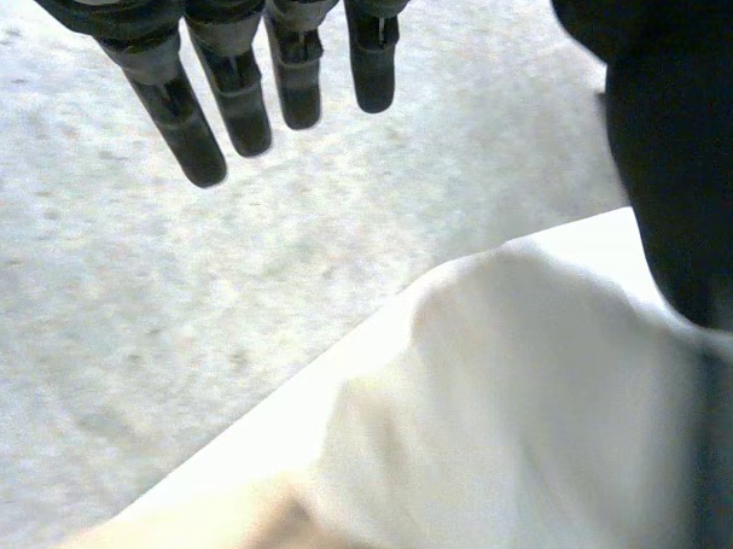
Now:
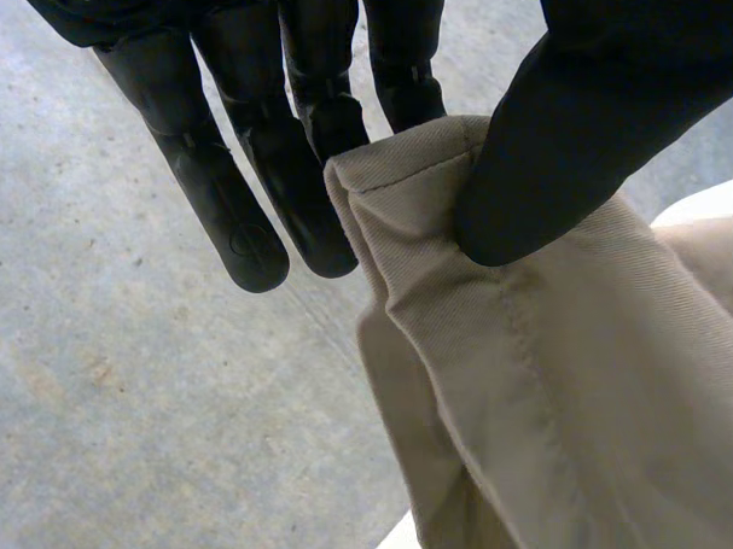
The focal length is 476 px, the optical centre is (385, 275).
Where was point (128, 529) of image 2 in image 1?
out of view
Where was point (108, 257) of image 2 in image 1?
out of view
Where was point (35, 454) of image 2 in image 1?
out of view
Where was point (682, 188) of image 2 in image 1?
[455, 252]
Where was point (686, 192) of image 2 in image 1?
[458, 256]
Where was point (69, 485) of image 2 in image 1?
out of view
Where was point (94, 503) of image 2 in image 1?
out of view
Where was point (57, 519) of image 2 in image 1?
out of view
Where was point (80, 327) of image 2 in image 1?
out of view
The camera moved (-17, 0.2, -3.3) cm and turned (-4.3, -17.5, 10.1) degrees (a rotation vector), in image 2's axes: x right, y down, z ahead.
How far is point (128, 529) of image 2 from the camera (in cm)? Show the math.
In image 1: out of view, so can't triangulate
Depth: about 55.0 cm
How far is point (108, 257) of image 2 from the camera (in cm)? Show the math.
In image 1: out of view, so can't triangulate
Depth: about 59.7 cm
